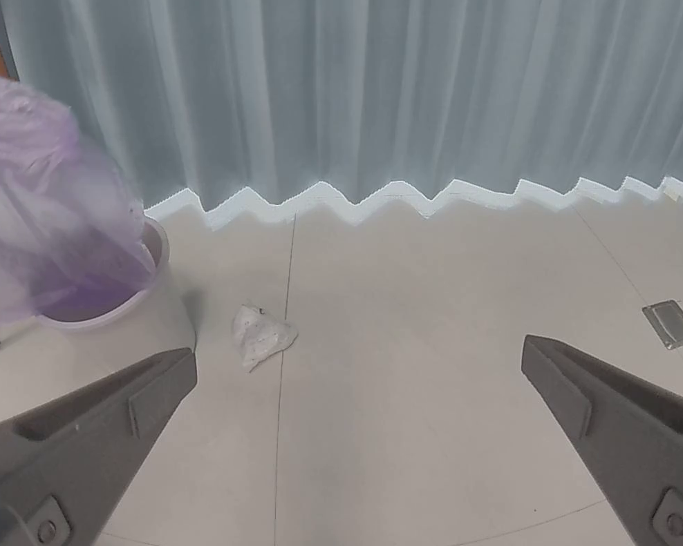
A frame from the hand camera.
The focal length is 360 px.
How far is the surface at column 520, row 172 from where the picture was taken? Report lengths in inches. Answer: 33.4 in
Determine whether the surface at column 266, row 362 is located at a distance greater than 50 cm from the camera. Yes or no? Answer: yes
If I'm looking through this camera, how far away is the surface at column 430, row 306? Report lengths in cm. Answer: 70.6 cm
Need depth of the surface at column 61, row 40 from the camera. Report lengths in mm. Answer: 589 mm
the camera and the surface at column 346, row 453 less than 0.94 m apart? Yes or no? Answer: yes
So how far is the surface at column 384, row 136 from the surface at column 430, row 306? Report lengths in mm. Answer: 399 mm
